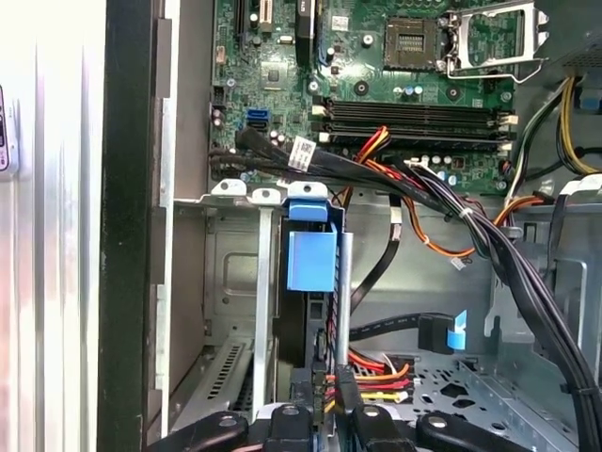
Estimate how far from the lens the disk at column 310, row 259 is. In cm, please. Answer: 16.4 centimeters
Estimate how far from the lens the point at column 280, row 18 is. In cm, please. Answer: 29.5 centimeters
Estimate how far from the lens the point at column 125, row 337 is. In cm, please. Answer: 14.8 centimeters
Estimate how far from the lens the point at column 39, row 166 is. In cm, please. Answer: 31.7 centimeters
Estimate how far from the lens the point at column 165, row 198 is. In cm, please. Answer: 15.3 centimeters
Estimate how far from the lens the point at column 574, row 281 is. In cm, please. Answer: 25.9 centimeters
